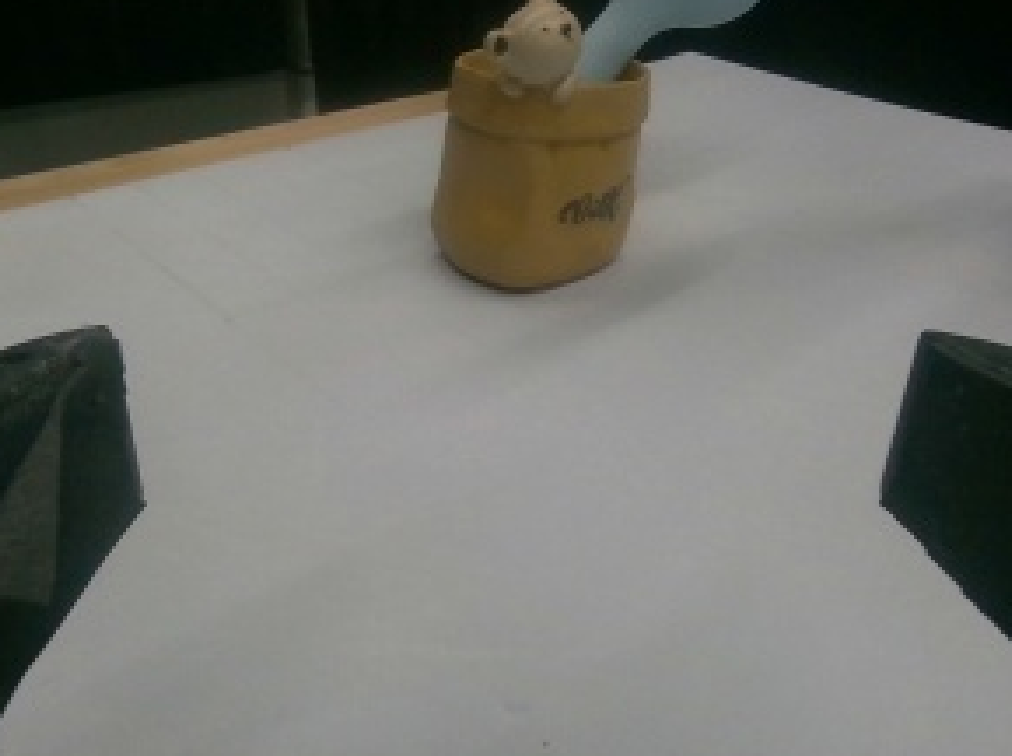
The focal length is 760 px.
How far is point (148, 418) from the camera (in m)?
0.229
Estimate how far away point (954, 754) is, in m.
0.153
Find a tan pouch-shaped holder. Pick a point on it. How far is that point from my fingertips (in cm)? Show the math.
Where the fingertips would meet: pixel (508, 370), depth ≈ 10.8 cm
Tan pouch-shaped holder: pixel (530, 208), depth ≈ 27.9 cm
Ahead = object depth - fingertip depth = 27.9 - 10.8 = 17.1 cm
Right of the fingertips ≈ 1.6 cm
Down from the fingertips ≈ -6.7 cm
Straight-line distance = √(ahead² + right² + down²) = √(17.1² + 1.6² + (-6.7)²) = 18.4 cm
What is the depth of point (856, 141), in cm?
48.3
